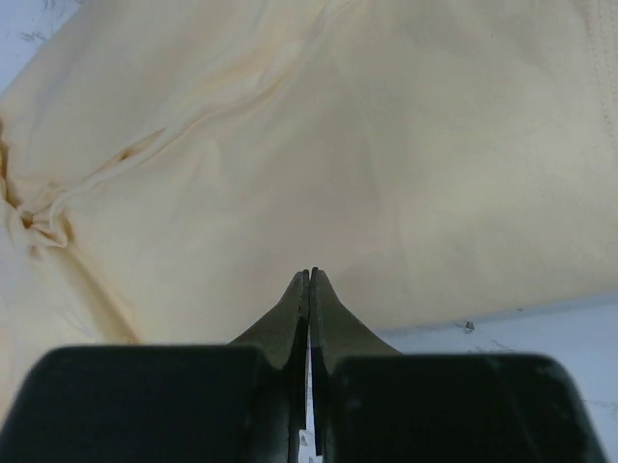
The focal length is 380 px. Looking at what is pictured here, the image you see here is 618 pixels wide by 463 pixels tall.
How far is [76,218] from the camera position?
29.5 cm

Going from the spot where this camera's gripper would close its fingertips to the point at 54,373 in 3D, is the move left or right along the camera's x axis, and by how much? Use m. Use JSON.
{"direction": "left", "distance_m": 0.021}

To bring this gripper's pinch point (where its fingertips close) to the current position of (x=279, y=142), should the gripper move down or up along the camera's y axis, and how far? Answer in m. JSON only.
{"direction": "up", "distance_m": 0.068}

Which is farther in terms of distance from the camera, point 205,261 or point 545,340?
point 205,261

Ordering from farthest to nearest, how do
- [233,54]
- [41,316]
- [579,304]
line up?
[41,316] → [233,54] → [579,304]

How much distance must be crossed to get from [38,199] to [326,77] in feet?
0.87

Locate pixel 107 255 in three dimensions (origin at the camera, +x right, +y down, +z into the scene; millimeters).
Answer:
(-163, 17, 296)

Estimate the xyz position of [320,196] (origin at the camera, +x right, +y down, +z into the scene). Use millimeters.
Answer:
(3, -20, 203)

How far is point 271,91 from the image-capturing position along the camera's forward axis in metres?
0.20

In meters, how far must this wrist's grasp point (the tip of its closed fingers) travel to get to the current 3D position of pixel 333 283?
0.07

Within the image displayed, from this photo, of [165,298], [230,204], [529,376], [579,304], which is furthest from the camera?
[165,298]

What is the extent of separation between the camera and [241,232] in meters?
0.23

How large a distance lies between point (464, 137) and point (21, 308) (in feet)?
1.48

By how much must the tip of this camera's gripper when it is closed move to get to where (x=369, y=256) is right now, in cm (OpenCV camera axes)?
(3.1, -0.6, 5.5)

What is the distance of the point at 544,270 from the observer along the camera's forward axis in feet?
0.56

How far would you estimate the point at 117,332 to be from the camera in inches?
12.81

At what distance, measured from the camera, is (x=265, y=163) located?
212 millimetres

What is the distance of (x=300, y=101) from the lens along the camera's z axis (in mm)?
193

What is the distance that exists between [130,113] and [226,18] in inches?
3.58

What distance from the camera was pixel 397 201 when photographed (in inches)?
7.38

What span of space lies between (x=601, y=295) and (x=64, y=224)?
358 millimetres

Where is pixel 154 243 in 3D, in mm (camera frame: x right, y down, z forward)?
(-114, 8, 270)

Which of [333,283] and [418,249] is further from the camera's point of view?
[333,283]

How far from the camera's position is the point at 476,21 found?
15.2 centimetres

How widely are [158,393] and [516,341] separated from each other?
0.19 m

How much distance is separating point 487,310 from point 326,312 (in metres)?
0.12

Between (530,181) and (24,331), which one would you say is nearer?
(530,181)
